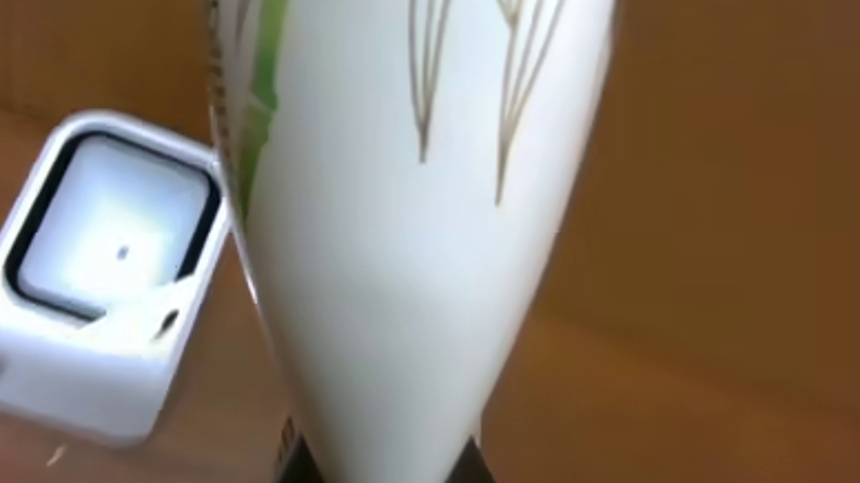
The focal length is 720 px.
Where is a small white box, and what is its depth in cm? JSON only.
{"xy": [83, 304], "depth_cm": 30.0}
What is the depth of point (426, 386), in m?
0.070
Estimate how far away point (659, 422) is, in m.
0.457
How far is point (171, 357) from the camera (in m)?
0.305
